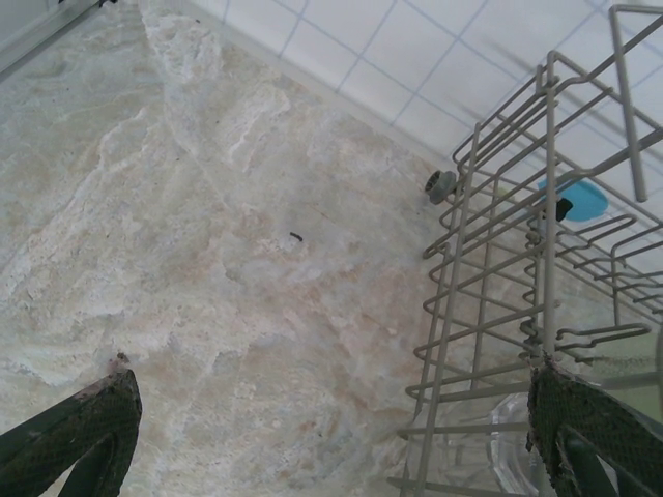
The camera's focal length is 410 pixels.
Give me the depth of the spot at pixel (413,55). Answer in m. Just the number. 0.410
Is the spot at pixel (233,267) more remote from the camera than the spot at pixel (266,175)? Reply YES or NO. NO
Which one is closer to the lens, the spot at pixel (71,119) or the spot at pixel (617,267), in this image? spot at pixel (71,119)
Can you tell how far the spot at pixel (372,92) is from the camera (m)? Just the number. 0.459
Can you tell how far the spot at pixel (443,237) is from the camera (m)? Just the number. 0.400
